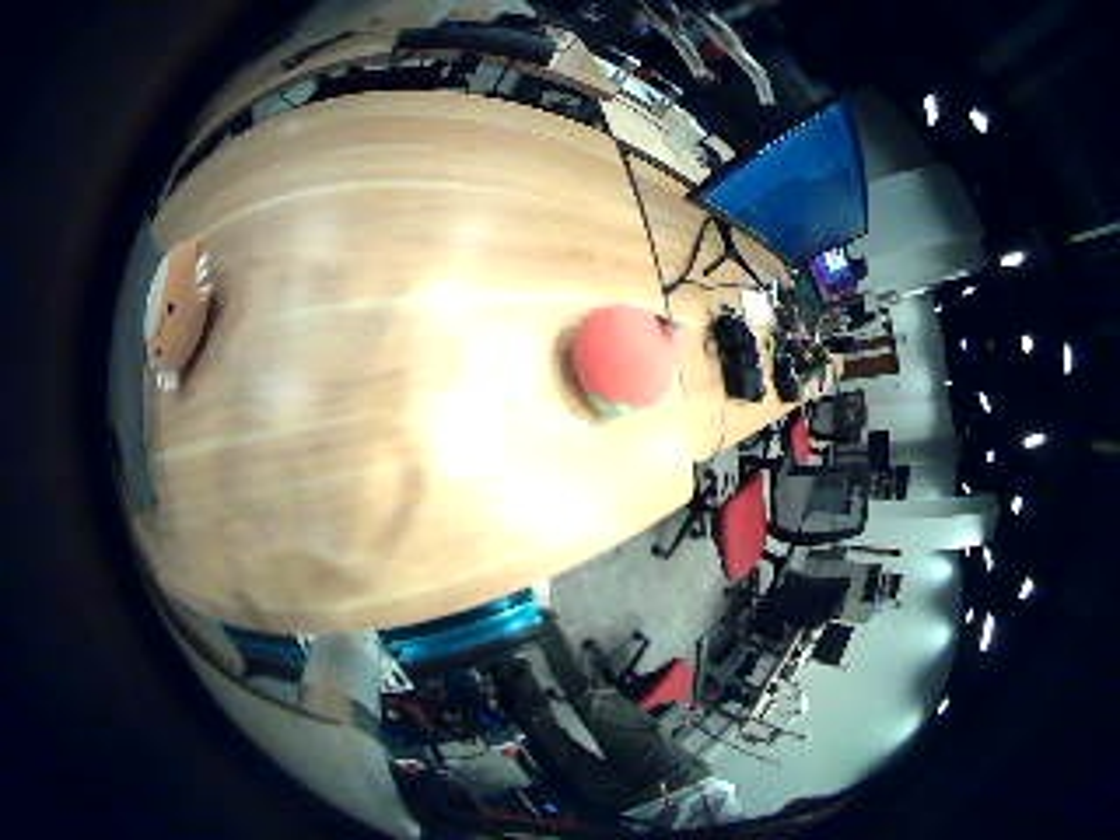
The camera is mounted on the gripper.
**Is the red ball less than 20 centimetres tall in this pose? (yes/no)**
Yes

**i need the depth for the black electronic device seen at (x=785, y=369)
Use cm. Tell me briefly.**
Around 74.7 centimetres.

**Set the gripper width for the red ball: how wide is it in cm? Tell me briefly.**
It's about 11.2 centimetres across.

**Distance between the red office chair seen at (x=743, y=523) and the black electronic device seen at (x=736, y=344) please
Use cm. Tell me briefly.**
It's about 92.6 centimetres.

